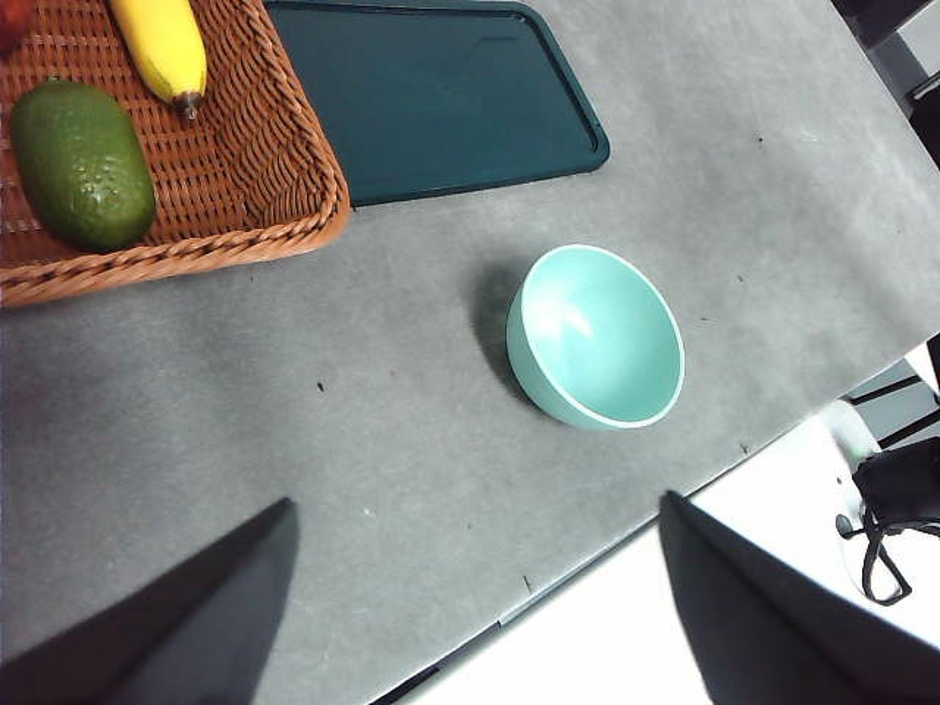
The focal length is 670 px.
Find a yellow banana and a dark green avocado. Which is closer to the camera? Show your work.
Yellow banana: pixel (163, 49), depth: about 34.2 cm
Dark green avocado: pixel (81, 163), depth: about 28.5 cm
Comparison: 28.5 < 34.2
Closer: dark green avocado
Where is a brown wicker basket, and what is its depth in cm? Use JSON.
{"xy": [251, 193], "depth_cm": 36.9}
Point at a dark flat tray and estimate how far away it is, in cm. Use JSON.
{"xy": [428, 96], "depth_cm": 48.5}
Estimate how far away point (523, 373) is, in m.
0.388
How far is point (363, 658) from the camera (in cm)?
32.0
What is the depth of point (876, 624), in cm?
7.8
